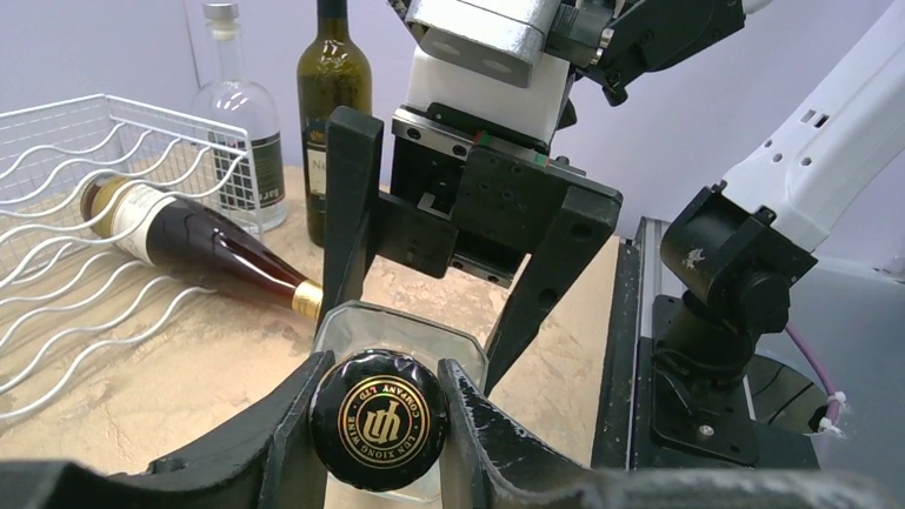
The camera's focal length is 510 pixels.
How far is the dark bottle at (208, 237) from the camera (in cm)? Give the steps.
Physical size ≈ 7.1 cm
Edge pixels: (187, 281), (220, 214)
Apparent size = √((220 - 187)² + (281 - 214)²) = 75 px
Depth = focal length × physical size / apparent size = 510 × 7.1 / 75 = 48.3 cm
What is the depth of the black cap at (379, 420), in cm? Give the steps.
Physical size ≈ 2.9 cm
Edge pixels: (310, 420), (447, 420)
Apparent size = 447 - 310 = 137 px
Depth = focal length × physical size / apparent size = 510 × 2.9 / 137 = 10.8 cm
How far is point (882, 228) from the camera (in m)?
0.576
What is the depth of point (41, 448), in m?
0.341
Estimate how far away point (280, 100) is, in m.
0.809
